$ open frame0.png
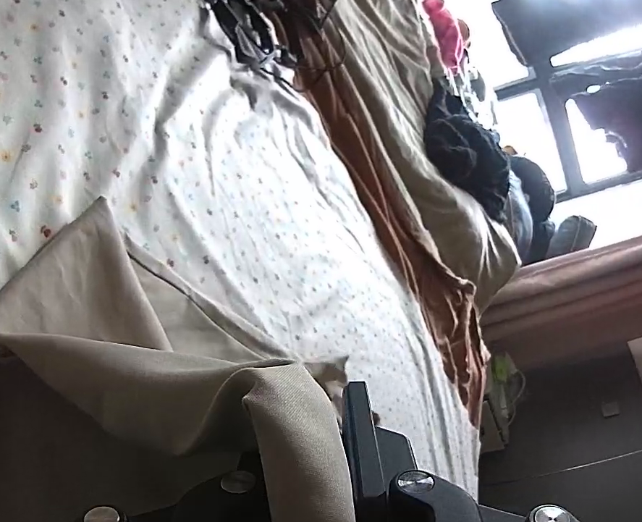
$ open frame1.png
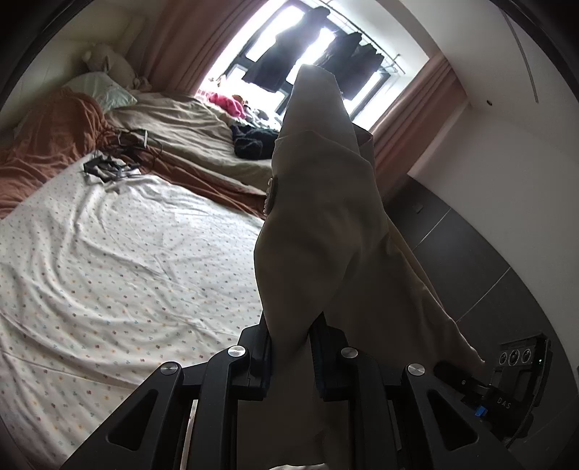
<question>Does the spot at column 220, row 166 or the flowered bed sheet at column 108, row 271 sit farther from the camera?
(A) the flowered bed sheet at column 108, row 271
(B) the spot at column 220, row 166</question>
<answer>(B)</answer>
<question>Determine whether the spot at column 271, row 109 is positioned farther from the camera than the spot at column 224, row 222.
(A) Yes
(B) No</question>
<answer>(A)</answer>
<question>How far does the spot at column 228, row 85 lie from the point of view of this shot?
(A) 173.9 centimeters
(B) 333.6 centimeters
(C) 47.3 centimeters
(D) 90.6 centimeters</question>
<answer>(A)</answer>
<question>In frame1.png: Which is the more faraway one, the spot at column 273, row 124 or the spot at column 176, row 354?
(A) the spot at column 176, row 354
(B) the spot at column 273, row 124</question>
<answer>(B)</answer>
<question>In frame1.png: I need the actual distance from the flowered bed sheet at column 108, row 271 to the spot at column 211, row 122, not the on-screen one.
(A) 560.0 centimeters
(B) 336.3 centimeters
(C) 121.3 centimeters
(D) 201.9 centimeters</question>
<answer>(C)</answer>
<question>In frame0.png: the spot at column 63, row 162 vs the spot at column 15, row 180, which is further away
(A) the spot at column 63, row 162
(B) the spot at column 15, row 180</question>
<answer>(A)</answer>
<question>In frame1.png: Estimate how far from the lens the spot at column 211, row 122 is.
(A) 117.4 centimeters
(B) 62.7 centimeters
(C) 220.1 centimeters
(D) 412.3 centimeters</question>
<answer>(A)</answer>
